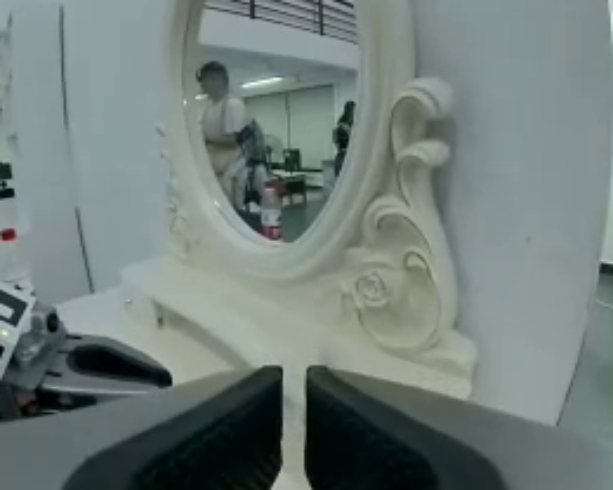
The range from the camera to pixel 602,142 is 27.0 centimeters.
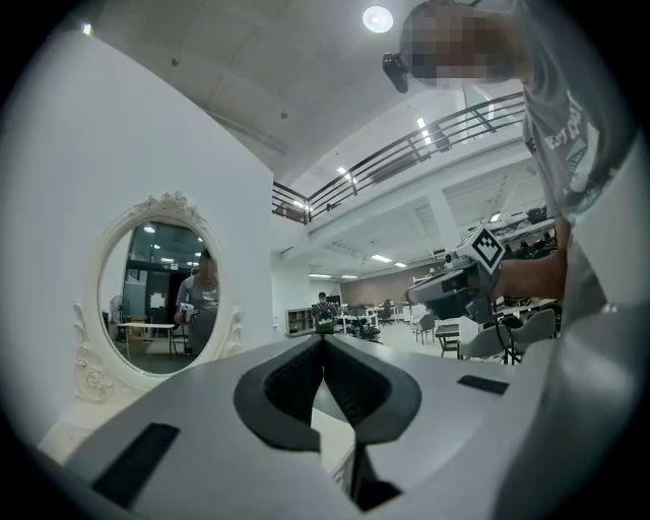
The range from the camera to pixel 245,181 is 72.9 centimeters.
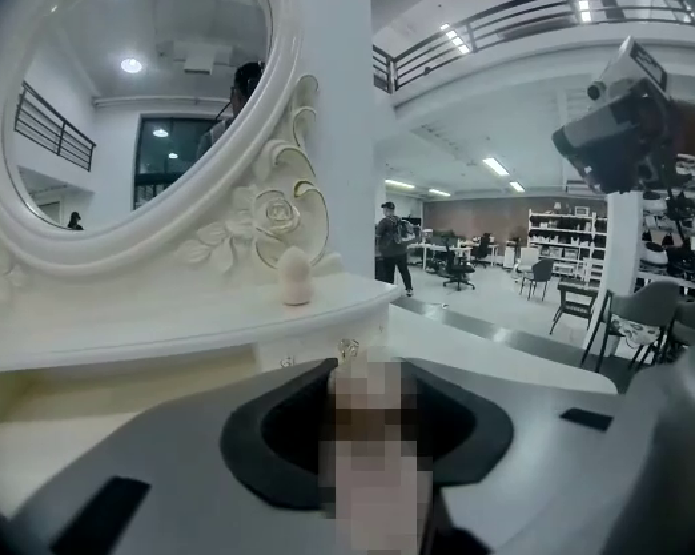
The range from the camera to pixel 326,105 is 29.4 centimeters.
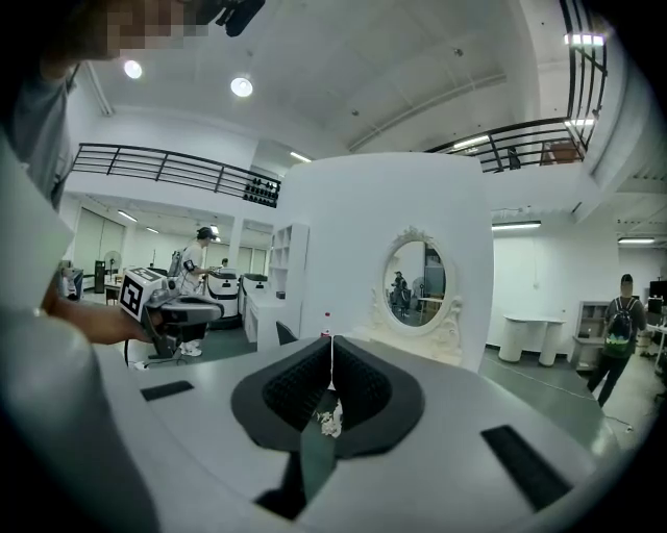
The range from the camera to pixel 388,174 is 120.2 centimeters.
